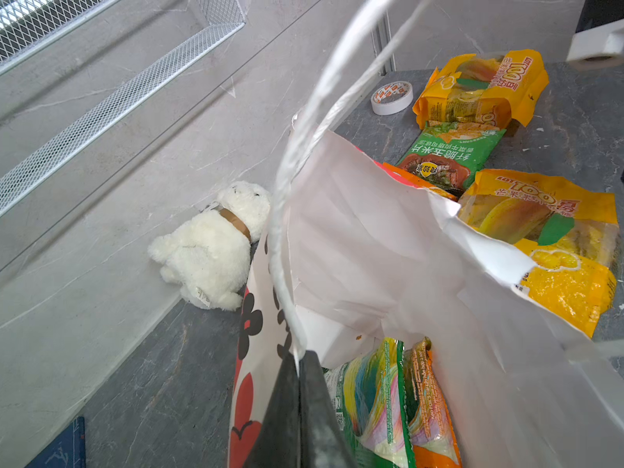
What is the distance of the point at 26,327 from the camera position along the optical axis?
38.2 centimetres

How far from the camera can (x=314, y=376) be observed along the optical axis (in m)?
0.08

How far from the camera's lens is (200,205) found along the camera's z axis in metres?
0.51

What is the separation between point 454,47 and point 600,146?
406mm

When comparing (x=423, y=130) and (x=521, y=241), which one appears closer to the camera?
(x=521, y=241)

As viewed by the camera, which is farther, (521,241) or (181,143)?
(181,143)

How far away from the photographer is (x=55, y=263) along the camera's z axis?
1.248 feet

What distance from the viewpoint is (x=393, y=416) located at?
0.17 m

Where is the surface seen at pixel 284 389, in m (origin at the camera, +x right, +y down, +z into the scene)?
(-0.008, 0.041, 0.076)

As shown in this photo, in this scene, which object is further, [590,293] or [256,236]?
[256,236]

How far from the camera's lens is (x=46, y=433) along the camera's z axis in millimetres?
443

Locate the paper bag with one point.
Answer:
(364,243)

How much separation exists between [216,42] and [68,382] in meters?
0.57

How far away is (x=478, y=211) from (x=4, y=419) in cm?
74.5

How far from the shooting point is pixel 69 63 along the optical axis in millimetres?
322

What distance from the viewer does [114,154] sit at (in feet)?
1.27

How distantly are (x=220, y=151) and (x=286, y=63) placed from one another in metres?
0.23

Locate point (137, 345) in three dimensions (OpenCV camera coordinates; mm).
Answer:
(-321, 191, 475)
